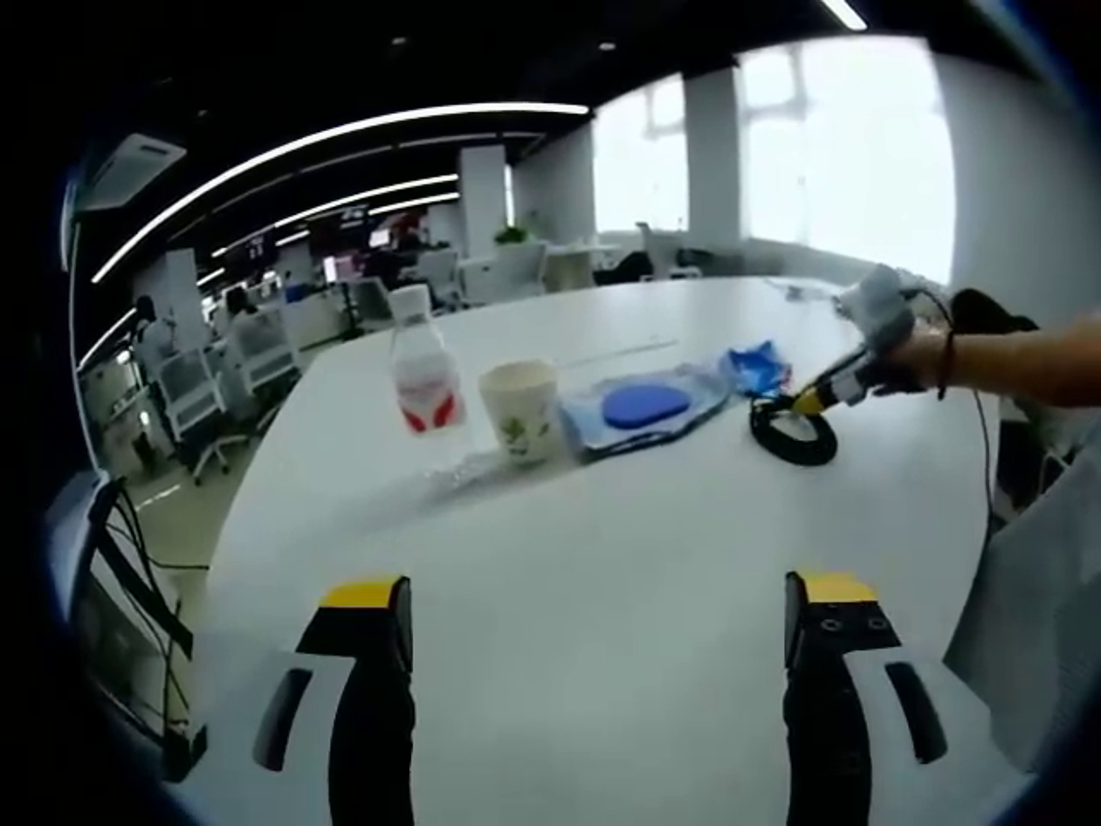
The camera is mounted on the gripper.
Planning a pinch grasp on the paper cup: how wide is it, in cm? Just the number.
6.1

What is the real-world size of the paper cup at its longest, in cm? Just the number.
9.8

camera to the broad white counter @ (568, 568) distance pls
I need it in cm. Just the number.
23.6

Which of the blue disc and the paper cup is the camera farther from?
blue disc

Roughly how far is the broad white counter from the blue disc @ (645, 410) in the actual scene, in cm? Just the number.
21.0

